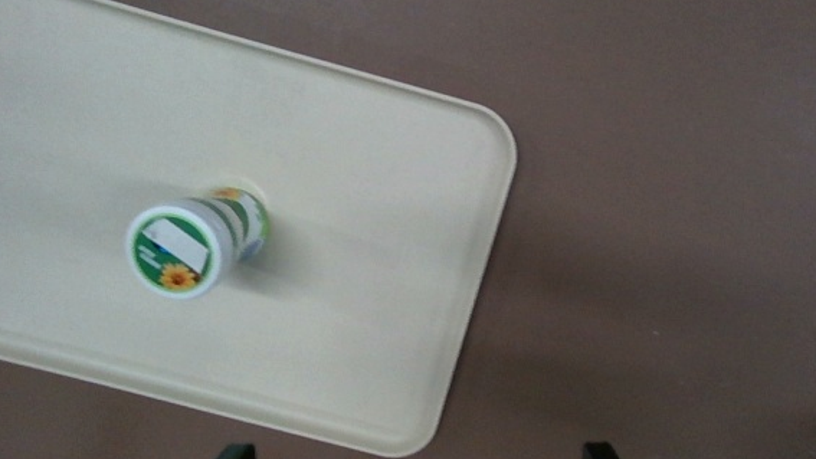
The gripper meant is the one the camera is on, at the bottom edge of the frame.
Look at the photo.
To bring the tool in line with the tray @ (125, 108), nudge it left.
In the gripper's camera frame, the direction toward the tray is up.
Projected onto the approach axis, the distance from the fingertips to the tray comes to 22.9 cm.
